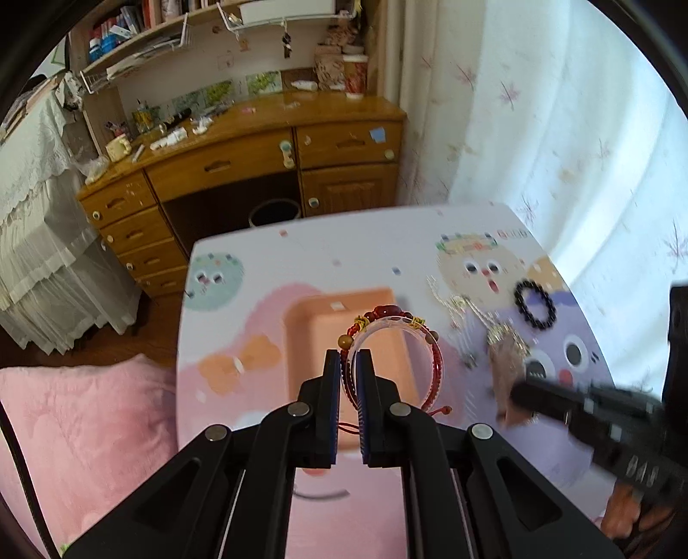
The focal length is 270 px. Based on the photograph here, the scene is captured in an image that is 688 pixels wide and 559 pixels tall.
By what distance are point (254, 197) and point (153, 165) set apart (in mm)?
596

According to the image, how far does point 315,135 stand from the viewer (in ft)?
2.216

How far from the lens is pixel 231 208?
3.930ft

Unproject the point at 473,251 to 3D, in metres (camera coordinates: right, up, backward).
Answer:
(0.226, 0.069, -0.415)

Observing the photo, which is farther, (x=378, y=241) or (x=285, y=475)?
(x=378, y=241)

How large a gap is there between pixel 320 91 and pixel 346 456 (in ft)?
3.811

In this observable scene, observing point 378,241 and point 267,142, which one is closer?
point 378,241

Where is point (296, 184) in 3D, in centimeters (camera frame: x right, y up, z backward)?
(-15.5, 36.0, -83.1)

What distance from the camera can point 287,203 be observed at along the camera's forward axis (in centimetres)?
116.0

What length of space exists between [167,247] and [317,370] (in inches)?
35.51

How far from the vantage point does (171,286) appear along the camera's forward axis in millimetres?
1036

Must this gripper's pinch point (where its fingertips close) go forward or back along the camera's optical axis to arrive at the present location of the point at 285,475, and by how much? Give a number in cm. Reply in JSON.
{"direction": "back", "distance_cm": 7.7}

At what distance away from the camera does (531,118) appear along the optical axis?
342mm

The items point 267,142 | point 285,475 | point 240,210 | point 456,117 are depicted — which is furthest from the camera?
point 240,210

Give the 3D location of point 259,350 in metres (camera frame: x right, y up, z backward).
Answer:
(-0.105, -0.074, -0.319)

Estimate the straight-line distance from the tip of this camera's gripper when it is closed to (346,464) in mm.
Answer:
186

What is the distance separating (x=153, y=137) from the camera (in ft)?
2.282

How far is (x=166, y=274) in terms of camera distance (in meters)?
0.967

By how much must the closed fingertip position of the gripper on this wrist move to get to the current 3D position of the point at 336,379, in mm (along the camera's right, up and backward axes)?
(-2, 1, 34)

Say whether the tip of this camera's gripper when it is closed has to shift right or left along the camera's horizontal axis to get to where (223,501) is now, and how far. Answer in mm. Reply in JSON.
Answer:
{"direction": "left", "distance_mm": 31}

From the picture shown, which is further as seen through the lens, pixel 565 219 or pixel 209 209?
pixel 209 209

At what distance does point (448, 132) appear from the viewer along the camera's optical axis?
1.711 ft

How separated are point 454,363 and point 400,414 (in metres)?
0.268

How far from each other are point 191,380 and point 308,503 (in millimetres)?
209

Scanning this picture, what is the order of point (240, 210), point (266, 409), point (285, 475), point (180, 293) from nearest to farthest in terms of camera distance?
1. point (285, 475)
2. point (266, 409)
3. point (180, 293)
4. point (240, 210)

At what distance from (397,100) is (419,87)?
0.158 m

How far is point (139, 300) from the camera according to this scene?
1103mm
